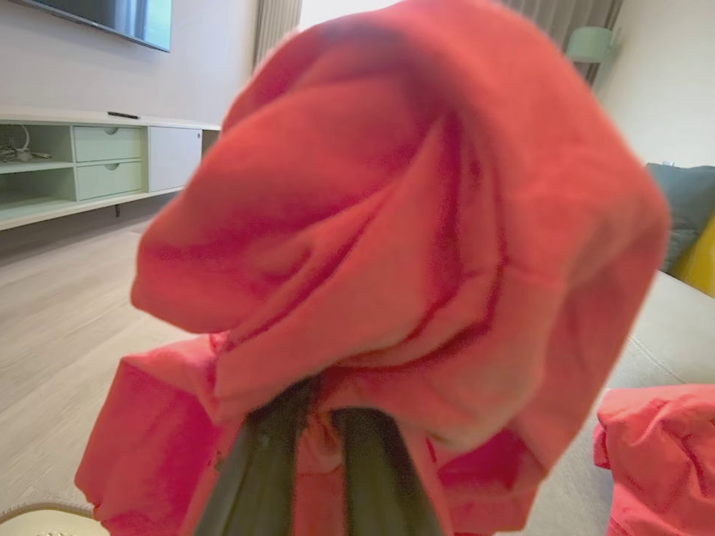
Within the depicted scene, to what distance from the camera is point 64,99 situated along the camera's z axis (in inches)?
58.74

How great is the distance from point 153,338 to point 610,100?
132.51 inches

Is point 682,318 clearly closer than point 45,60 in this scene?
Yes

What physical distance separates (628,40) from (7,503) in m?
3.894

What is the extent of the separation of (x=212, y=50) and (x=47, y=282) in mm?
2166

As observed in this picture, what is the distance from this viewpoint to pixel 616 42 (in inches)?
115.75

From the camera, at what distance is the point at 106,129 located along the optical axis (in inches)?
54.52

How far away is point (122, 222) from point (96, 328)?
99.3cm

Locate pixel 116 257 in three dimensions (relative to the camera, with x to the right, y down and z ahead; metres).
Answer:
(-0.965, -0.042, 1.387)

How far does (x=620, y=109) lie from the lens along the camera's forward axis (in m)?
2.711

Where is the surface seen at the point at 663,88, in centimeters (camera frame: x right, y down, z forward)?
(178.9, -105.3, 230.4)

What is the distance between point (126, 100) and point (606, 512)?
7.837 feet

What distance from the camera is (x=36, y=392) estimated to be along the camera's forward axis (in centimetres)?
71.6

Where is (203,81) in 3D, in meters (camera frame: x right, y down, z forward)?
(-1.098, -1.337, 2.533)

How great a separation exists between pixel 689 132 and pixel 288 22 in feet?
9.323

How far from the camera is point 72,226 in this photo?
5.181 ft

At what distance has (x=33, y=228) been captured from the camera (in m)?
1.455

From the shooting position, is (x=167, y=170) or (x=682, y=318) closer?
(x=682, y=318)

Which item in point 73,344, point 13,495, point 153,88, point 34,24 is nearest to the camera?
point 13,495

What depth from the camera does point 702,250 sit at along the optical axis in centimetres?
133.9

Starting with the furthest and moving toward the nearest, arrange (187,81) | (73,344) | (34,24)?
(187,81), (34,24), (73,344)

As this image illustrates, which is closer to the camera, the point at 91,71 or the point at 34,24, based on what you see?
the point at 34,24

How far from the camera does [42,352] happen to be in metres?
0.828
